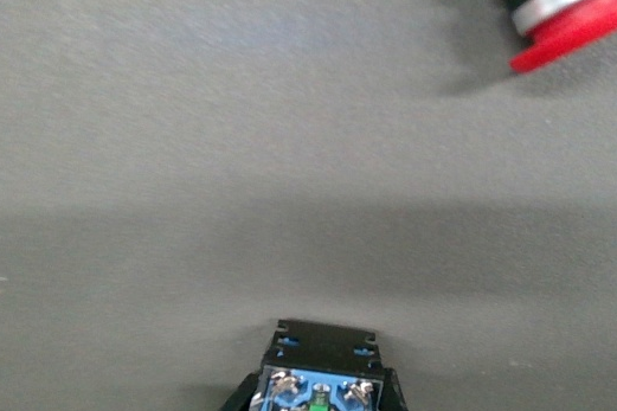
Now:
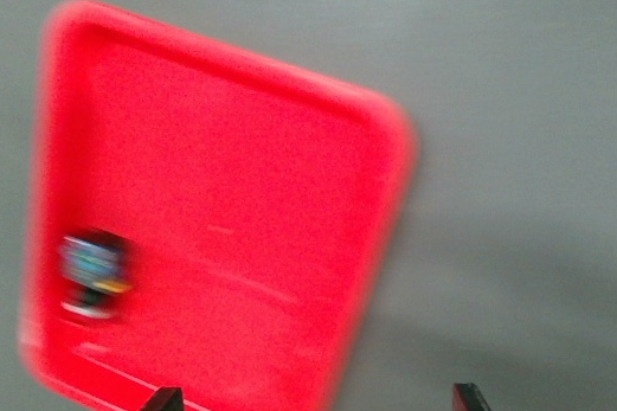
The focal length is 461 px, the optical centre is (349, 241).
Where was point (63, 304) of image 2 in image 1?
out of view
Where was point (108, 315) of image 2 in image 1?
out of view
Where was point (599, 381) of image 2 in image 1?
[282, 205]
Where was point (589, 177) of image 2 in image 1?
out of view
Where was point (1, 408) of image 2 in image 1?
out of view
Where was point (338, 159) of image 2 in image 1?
out of view
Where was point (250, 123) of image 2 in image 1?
out of view
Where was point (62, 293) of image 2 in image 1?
out of view
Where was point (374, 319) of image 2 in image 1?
out of view
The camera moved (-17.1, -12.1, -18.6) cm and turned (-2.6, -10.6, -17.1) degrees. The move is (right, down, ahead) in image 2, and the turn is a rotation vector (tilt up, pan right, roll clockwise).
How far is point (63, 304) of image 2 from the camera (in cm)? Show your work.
In image 1: out of view, so can't triangulate
Depth ≈ 40.9 cm
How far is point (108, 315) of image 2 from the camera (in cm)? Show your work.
In image 1: out of view, so can't triangulate
Depth ≈ 40.5 cm
